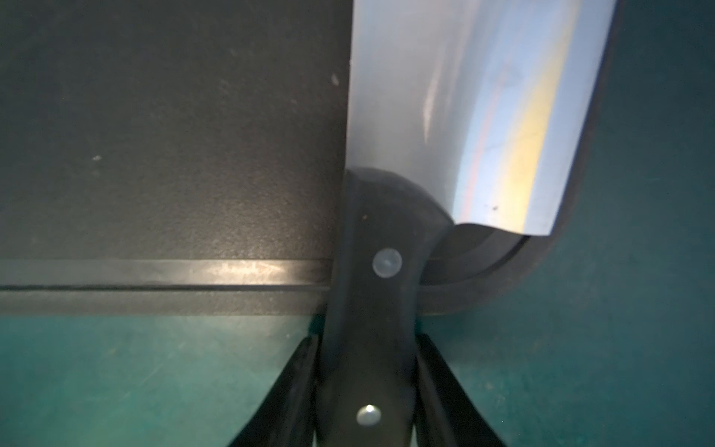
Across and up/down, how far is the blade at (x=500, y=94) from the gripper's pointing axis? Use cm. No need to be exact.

3 right; 9 up

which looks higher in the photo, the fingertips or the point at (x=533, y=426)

the fingertips

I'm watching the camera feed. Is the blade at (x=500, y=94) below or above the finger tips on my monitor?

above

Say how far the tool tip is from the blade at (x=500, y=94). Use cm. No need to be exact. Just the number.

9

